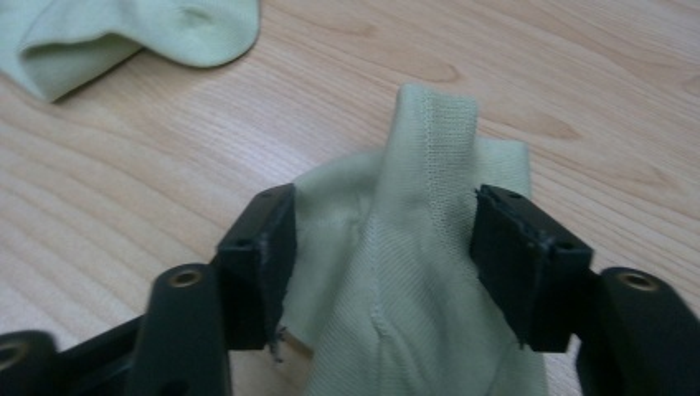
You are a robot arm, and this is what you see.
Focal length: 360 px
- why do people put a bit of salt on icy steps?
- it helps melt the ice
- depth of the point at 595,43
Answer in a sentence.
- The point at 595,43 sits 6 inches from the camera.
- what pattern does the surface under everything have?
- wavy wood grain
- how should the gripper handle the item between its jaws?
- pinch a fold gently, then lift slowly
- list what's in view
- Two pale green knit fabric pieces that look like socks, a light wood-look surface and the black gripper jaws.
